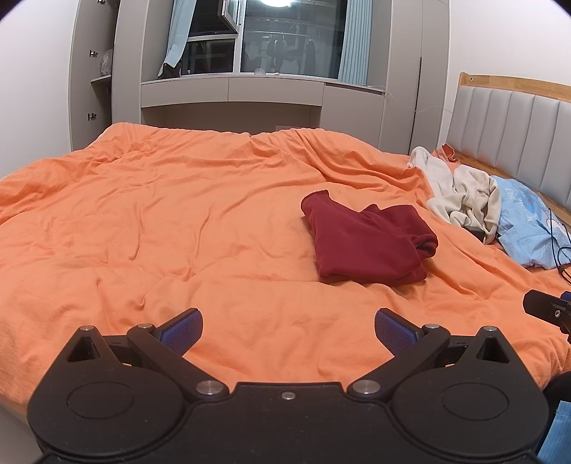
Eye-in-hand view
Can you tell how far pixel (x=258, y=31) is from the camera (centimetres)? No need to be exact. Looks like 209 centimetres.
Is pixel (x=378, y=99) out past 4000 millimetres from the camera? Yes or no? No
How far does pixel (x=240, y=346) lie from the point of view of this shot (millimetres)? It's roughly 260 millimetres from the lens.
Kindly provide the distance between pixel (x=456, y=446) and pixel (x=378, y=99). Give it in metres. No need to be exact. Somewhere around 2.11 metres.
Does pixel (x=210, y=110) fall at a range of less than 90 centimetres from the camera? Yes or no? No
